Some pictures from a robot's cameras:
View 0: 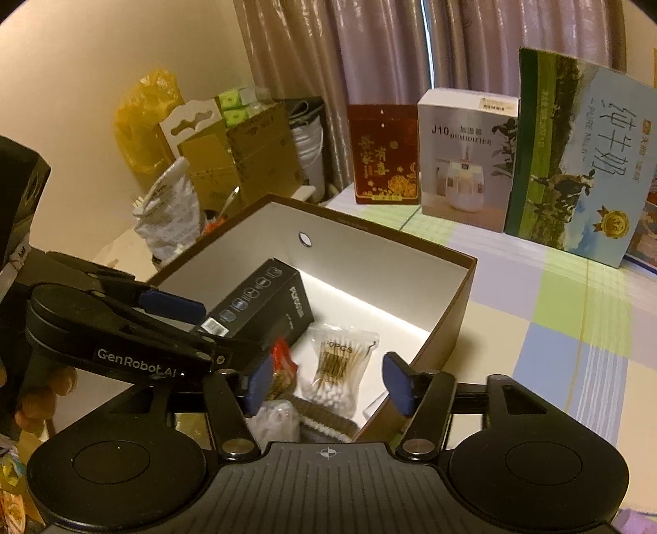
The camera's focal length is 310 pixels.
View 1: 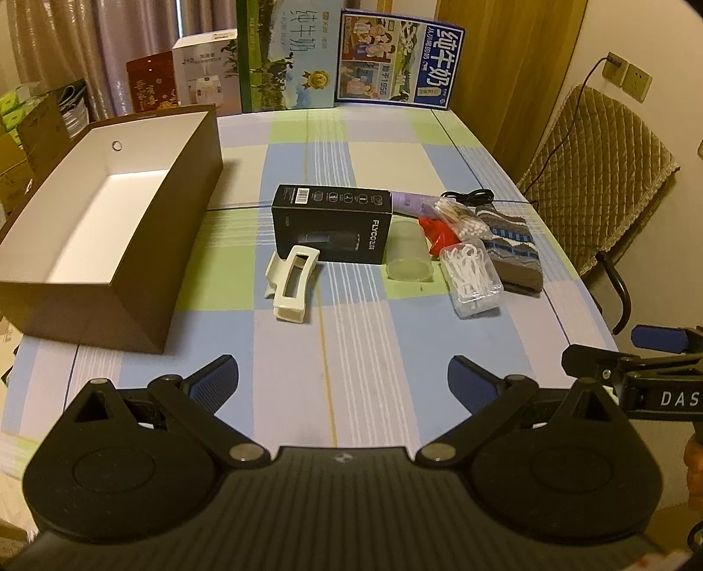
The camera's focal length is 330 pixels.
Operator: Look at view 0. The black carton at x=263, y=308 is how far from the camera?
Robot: approx. 26.9 cm
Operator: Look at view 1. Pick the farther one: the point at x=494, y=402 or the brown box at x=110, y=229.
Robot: the brown box at x=110, y=229
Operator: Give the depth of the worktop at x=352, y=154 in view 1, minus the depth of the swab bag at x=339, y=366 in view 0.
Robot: 26.4 cm
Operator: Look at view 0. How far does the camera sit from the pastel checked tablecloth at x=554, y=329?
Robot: approx. 27.4 cm
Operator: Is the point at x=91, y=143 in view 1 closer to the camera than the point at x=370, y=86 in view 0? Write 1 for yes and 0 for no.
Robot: 1
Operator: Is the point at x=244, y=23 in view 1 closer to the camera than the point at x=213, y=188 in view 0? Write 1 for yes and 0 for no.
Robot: 1
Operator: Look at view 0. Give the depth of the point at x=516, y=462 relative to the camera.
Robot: approx. 4.5 cm
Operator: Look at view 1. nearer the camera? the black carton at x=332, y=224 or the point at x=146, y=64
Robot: the black carton at x=332, y=224
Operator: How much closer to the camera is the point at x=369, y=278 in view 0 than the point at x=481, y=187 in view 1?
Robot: 19.3 cm
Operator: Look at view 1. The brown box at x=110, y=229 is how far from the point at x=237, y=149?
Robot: approx. 25.9 cm
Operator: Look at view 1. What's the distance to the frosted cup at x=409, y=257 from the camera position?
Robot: approx. 38.4 cm
